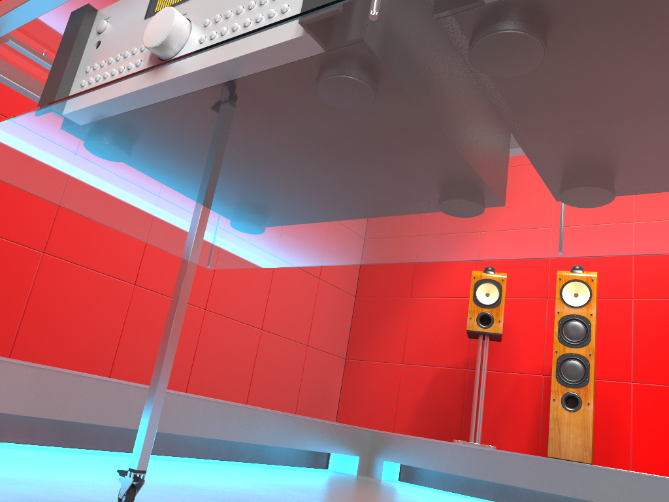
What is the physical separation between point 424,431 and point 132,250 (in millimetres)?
2272

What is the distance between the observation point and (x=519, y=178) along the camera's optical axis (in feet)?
1.92

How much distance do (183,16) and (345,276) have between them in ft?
13.2

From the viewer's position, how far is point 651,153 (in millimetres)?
504

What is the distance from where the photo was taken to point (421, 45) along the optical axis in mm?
417

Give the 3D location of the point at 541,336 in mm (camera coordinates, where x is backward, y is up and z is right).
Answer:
(-3715, -547, 1330)

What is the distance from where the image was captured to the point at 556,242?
734mm

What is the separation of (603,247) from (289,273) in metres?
3.33

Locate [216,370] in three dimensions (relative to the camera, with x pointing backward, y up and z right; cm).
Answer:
(-341, -71, -69)

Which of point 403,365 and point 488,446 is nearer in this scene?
point 488,446

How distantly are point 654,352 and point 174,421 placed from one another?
2.70 meters

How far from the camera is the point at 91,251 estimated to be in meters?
2.79

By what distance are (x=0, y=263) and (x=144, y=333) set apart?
0.80 meters

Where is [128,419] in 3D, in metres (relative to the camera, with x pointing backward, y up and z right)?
(-2.01, -0.59, -0.72)

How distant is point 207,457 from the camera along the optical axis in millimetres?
2551

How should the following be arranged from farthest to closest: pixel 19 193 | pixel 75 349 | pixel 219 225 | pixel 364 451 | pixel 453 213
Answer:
pixel 364 451 → pixel 75 349 → pixel 19 193 → pixel 219 225 → pixel 453 213

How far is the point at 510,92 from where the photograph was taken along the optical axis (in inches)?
17.8

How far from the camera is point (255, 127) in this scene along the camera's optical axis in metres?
0.57

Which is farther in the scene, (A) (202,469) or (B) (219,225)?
(A) (202,469)

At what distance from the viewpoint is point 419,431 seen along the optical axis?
13.0ft

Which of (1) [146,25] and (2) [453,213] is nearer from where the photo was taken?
(1) [146,25]

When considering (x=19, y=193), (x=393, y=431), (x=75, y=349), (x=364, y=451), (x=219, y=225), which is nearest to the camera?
(x=219, y=225)

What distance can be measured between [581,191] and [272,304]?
334 centimetres
